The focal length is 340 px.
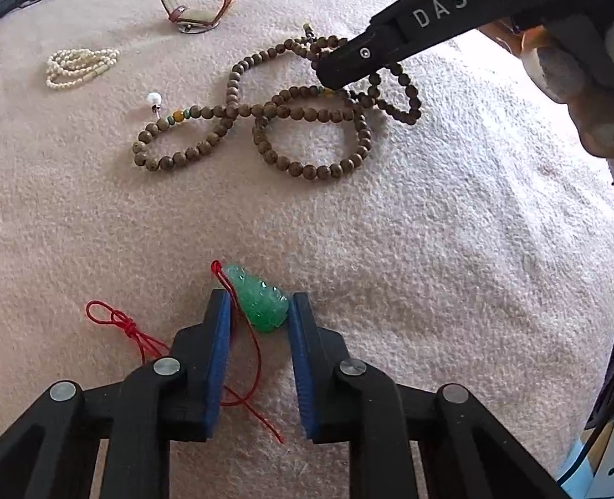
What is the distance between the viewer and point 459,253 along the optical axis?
14.9 centimetres

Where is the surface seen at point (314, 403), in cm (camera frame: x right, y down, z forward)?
(0.3, 3.6, 7.4)

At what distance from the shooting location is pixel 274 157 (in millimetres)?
152

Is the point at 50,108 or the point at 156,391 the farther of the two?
the point at 50,108

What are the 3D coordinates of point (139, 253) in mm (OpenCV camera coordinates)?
(-66, 3, 124)

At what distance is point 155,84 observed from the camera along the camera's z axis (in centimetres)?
16.7

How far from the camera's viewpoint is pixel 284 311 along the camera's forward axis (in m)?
0.12

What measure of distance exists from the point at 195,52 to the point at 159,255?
0.14 metres

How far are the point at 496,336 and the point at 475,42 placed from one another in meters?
0.28

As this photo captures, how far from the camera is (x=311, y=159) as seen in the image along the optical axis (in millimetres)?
159

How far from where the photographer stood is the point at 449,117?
0.631 ft

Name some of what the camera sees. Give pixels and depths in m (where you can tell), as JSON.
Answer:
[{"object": "green jade pendant", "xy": [261, 304], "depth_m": 0.119}, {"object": "red cord", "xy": [139, 336]}, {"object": "blanket", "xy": [205, 212], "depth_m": 0.137}]

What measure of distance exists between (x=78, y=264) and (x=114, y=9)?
0.25m

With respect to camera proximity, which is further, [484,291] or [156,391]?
[484,291]

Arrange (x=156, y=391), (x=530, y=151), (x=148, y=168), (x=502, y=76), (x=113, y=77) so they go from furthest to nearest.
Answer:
(x=502, y=76)
(x=530, y=151)
(x=113, y=77)
(x=148, y=168)
(x=156, y=391)

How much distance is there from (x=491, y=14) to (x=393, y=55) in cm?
4.5

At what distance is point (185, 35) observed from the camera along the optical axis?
194 millimetres

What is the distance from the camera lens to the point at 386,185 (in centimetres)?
15.9
